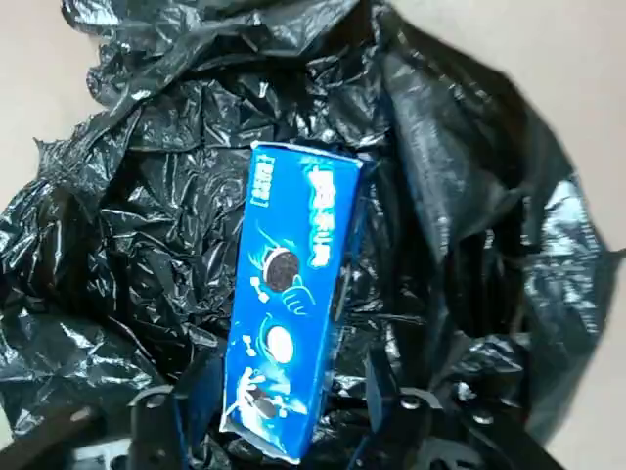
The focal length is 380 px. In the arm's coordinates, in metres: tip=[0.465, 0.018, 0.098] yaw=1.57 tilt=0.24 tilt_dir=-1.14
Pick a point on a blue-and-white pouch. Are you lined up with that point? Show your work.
Blue-and-white pouch: at (291, 293)
Spot straight below the gripper: (316, 322)
Error right in the picture ≈ -0.013 m
Error up in the picture ≈ 0.015 m
Picture right, in the arm's axes = (cos(yaw), sin(yaw)) = (cos(1.57), sin(1.57)) = (0.001, 1.000)
Picture up, in the arm's axes = (-sin(yaw), cos(yaw)) = (-1.000, 0.001)
Move = error right * picture right + error up * picture up = -0.013 * (0.001, 1.000) + 0.015 * (-1.000, 0.001) = (-0.015, -0.013) m
New position = tip + move = (0.465, 0.018) + (-0.015, -0.013) = (0.450, 0.005) m
Length of the move = sqrt((-0.015)^2 + (-0.013)^2) = 0.01985 m
Lined up (within 0.02 m)? 0.01985 < 0.02, so yes
